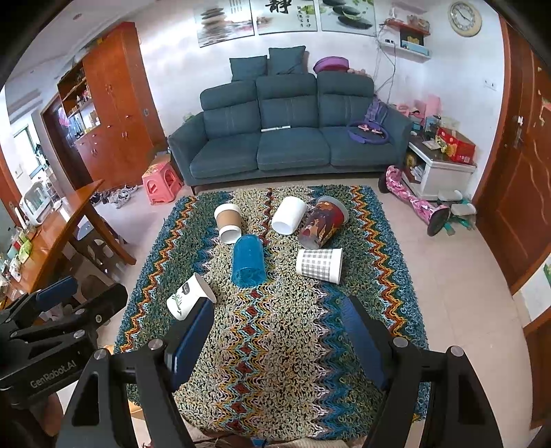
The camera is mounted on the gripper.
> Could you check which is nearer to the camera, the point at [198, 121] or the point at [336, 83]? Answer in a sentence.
It's the point at [336, 83].
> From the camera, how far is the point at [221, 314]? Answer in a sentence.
The depth is 38.6 cm.
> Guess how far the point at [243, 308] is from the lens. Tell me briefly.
Close to 39.1 cm.
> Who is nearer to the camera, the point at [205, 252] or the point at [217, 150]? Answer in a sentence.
The closer one is the point at [205, 252].
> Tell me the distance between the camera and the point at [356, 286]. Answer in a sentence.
It's about 39.4 cm away.
